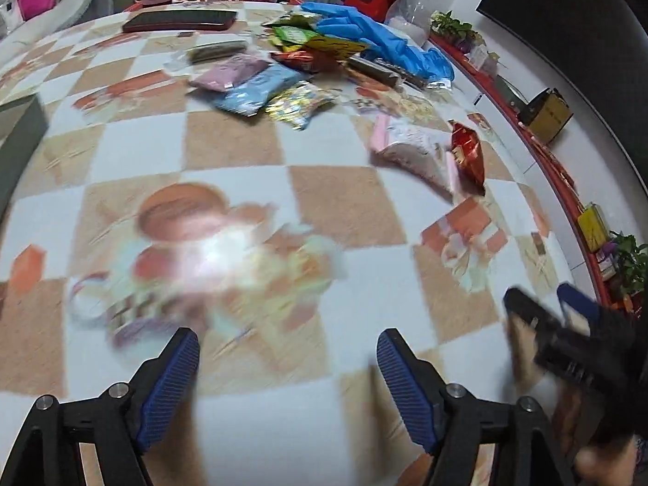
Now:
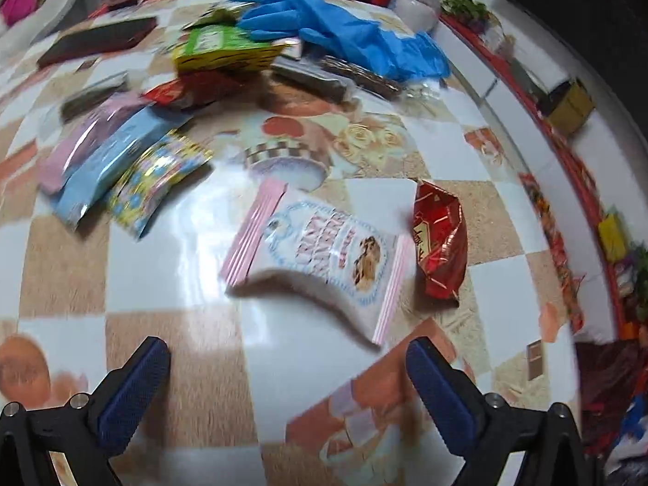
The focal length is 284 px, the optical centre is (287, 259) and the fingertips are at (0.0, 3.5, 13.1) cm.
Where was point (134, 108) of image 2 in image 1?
[269, 62]
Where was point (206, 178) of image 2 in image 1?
[332, 109]
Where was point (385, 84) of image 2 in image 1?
[417, 79]
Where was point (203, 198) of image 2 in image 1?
[336, 117]
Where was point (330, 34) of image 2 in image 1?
[381, 44]
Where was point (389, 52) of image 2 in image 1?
[417, 60]
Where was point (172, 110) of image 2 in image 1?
[298, 69]
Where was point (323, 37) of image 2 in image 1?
[376, 45]
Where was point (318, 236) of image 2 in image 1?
[414, 136]
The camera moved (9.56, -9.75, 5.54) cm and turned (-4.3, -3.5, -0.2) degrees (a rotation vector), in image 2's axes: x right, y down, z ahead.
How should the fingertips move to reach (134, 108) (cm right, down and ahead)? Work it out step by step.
Match in image 1: (269, 62)
Lens distortion: too large to triangulate
Estimated depth ≈ 14.5 cm
Right of the camera ≈ -9.9 cm
Down from the camera ≈ -9.7 cm
From the fingertips = (right, down, depth) - fingertips = (-9.9, -9.7, 14.5) - (0.0, 3.5, 13.1) = (-9.9, -13.2, 1.4) cm
Would closing now pinch that exact spot? no
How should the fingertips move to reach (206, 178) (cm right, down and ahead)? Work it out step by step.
Match in image 1: (332, 109)
Lens distortion: too large to triangulate
Estimated depth ≈ 14.4 cm
Right of the camera ≈ -4.4 cm
Down from the camera ≈ -4.3 cm
From the fingertips = (right, down, depth) - fingertips = (-4.4, -4.3, 14.4) - (0.0, 3.5, 13.1) = (-4.4, -7.8, 1.3) cm
Would closing now pinch that exact spot? no
